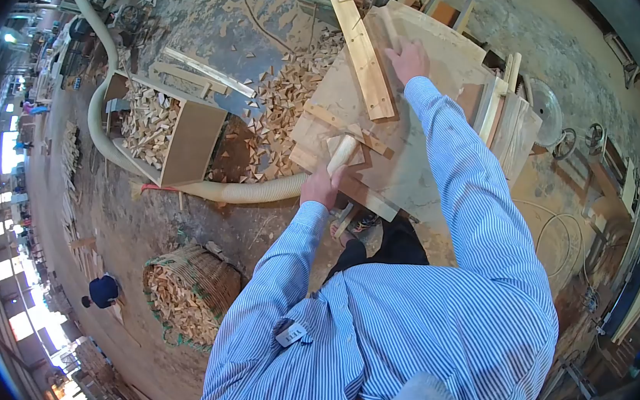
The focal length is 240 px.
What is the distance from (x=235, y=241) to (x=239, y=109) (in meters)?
0.971

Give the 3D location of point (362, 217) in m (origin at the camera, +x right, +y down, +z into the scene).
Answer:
(0.150, 0.061, 0.838)

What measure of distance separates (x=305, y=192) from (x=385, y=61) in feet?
1.356

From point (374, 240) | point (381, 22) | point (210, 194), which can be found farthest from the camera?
point (210, 194)

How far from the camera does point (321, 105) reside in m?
0.597

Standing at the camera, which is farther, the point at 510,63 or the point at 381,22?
the point at 510,63

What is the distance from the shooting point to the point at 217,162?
1673 mm

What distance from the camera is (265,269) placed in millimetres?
435

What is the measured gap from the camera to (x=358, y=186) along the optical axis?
629mm

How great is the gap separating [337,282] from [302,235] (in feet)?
0.399

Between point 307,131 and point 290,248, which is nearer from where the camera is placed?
point 290,248

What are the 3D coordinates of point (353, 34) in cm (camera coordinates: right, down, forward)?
(8.7, -45.3, 53.4)

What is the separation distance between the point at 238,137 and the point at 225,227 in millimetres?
681

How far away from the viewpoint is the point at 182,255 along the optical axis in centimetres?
139.2

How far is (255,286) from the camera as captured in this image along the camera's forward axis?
15.83 inches

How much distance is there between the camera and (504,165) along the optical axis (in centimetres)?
42.3

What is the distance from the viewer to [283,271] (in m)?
0.437

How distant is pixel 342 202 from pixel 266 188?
2.438 ft

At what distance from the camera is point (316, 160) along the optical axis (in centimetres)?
64.9

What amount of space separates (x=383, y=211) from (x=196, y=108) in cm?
118.4

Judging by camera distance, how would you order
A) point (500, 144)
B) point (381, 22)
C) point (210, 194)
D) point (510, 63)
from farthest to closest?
point (210, 194), point (510, 63), point (381, 22), point (500, 144)

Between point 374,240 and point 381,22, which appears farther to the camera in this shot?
point 374,240

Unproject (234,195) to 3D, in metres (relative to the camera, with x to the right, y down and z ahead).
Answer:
(-0.596, -0.026, 1.583)
